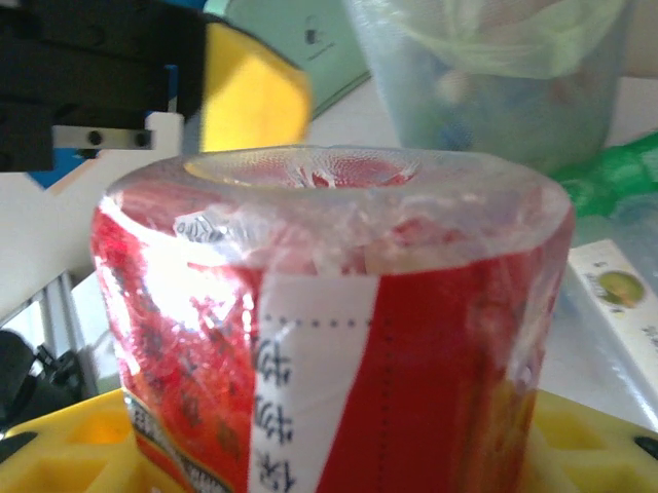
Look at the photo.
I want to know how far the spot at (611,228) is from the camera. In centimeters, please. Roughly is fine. 30 cm
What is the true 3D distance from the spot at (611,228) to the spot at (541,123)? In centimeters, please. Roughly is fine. 10 cm
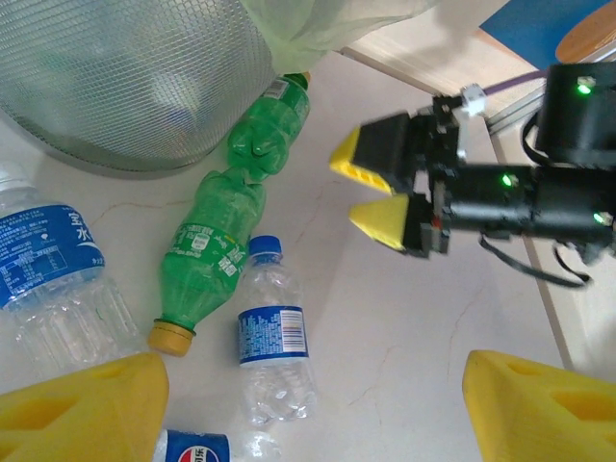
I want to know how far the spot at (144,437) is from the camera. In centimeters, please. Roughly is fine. 8 cm
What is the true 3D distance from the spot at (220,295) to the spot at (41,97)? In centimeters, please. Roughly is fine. 18 cm
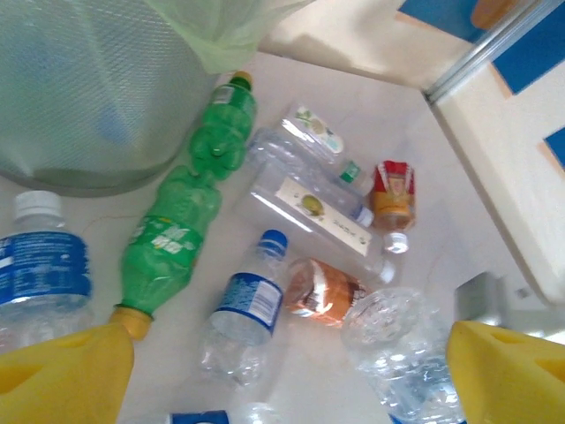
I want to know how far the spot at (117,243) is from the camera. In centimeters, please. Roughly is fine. 32 cm
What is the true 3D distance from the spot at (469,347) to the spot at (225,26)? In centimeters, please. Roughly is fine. 20 cm
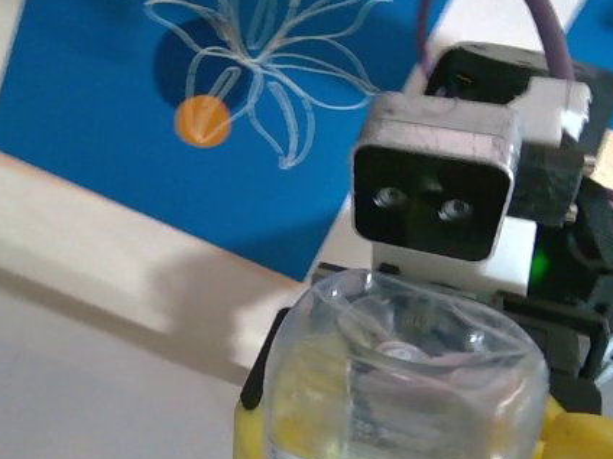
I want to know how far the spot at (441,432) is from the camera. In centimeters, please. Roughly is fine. 11 cm
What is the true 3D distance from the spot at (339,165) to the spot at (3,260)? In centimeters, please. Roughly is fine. 43 cm
